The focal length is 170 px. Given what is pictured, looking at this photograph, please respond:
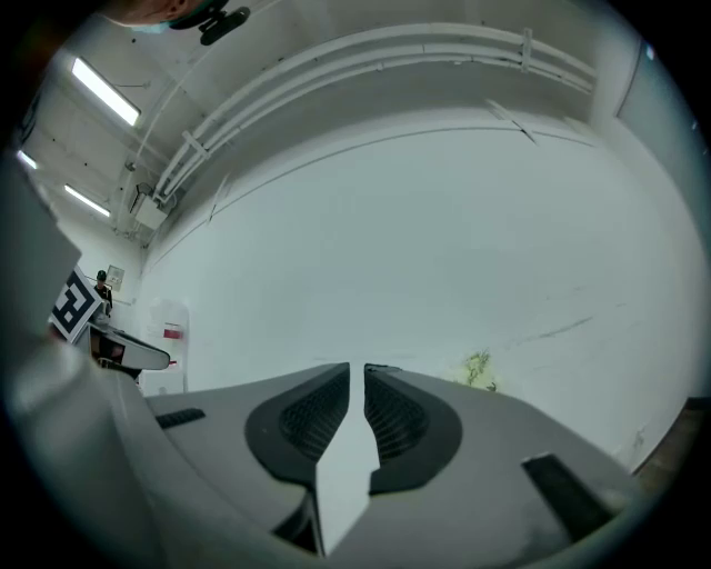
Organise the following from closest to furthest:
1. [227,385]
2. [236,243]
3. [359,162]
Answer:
[227,385], [359,162], [236,243]

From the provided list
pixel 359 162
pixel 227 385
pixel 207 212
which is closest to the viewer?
pixel 227 385

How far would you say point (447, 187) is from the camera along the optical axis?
1.981 ft

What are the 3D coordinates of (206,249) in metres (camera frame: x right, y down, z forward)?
(-1.223, -0.268, 1.101)

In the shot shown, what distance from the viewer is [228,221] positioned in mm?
1093

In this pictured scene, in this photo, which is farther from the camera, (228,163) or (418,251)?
(228,163)

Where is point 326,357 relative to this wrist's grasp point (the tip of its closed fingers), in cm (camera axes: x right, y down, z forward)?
(-9.1, 20.2, 43.1)

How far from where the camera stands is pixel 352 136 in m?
1.033

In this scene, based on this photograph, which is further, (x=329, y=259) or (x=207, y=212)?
(x=207, y=212)

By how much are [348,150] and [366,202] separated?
0.517 meters

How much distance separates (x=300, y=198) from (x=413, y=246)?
2.246ft

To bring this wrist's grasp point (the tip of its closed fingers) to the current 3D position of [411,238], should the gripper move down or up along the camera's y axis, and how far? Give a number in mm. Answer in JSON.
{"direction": "up", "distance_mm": 211}

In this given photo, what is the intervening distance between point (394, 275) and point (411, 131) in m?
0.952

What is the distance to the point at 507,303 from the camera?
0.411 meters

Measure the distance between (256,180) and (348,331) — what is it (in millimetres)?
1435

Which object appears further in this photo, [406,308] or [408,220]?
[408,220]

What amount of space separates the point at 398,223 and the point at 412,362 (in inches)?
19.32

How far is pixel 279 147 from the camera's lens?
1.355 meters

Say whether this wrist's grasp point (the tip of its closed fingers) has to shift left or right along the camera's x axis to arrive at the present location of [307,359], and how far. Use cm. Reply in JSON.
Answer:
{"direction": "left", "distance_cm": 16.3}

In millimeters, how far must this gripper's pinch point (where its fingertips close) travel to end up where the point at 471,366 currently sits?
380

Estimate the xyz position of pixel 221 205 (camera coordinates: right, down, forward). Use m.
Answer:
(-1.275, -0.738, 1.274)

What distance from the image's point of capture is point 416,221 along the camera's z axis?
59.6 centimetres

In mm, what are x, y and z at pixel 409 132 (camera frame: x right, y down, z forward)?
(332, -910, 796)

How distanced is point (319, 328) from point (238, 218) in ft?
3.522

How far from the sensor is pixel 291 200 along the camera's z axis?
34.76 inches

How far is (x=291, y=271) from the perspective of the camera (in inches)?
27.77

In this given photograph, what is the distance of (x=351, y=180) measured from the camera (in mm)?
781
